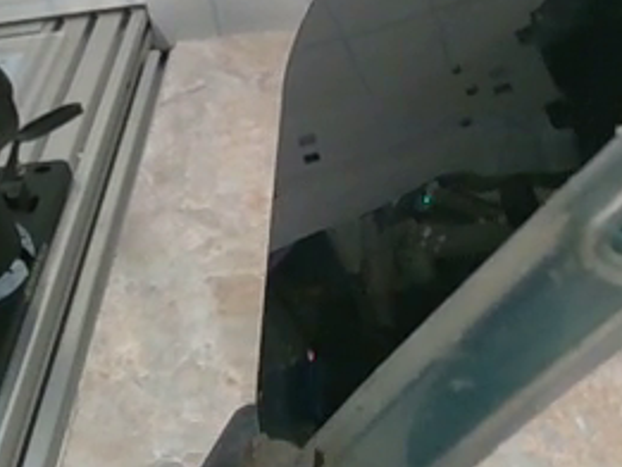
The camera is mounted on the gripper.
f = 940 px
The distance separating the surface at 175,89 and the surface at 468,372 is roughly 61.7 centimetres.
Depth-wise, the surface at 175,89 exceeds the surface at 468,372 by 59.6 centimetres.
The distance from the surface at 203,215 to the surface at 194,98 is 13.1 centimetres.
The z-distance from the camera to the surface at 194,98 is 65.8 centimetres.
